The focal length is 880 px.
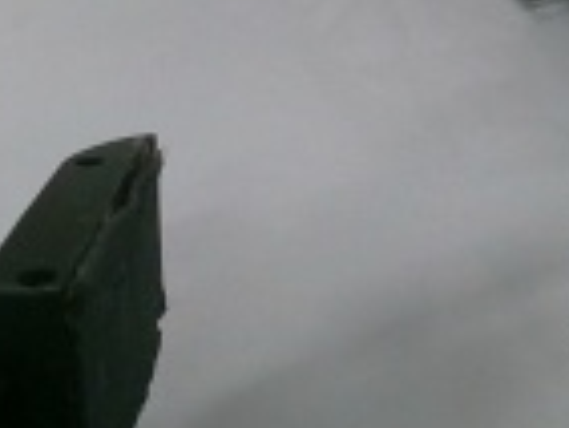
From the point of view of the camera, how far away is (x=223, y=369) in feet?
0.415

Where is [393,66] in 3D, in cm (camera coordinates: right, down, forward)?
(2.0, -2.7, 15.9)

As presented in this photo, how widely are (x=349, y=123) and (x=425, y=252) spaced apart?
0.028 metres

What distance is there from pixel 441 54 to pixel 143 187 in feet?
0.290

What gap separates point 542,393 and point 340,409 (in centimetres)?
2.8

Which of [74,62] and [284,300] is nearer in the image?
[284,300]

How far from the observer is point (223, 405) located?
0.124 m

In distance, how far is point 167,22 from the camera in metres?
0.165

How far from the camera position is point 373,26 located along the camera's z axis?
0.165 meters

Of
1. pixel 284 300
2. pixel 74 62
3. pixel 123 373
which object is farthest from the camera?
pixel 74 62

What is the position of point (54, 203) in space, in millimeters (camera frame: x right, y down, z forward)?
(-21, -1, 82)

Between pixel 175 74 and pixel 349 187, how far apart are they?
0.039 meters

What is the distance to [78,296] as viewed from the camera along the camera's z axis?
69mm

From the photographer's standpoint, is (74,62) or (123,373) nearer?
(123,373)

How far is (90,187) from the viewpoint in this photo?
85mm

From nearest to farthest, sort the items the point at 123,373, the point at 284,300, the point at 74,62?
1. the point at 123,373
2. the point at 284,300
3. the point at 74,62

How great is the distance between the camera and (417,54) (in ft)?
0.528

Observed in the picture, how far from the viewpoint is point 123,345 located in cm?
8.1

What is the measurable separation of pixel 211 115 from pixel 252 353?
45mm

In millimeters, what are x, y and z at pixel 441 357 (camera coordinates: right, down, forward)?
(23, 20, 127)

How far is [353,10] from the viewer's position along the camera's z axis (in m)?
0.167

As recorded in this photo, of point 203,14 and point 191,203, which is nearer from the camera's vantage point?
point 191,203
